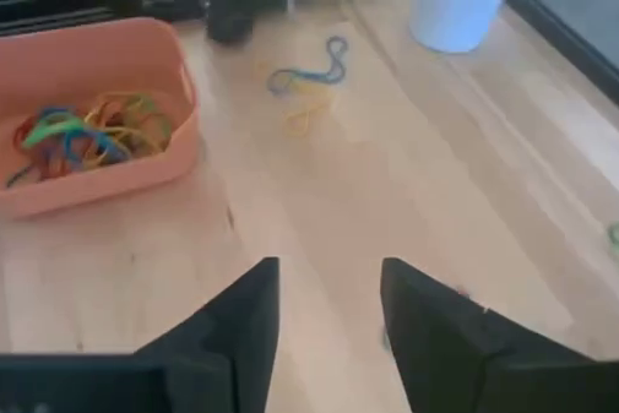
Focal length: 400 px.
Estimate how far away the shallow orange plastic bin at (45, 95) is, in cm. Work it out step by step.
Actual size ≈ 15.2 cm
Endpoints: (36, 33), (62, 206)
Size in pixels = √((62 − 36)² + (206 − 33)²) = 175 px
Distance from the camera = focal length × actual size ÷ size in pixels = 400 × 15.2 ÷ 175 = 34.7 cm
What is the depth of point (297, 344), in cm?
30.5
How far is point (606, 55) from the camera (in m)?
0.50
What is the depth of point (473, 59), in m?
0.50
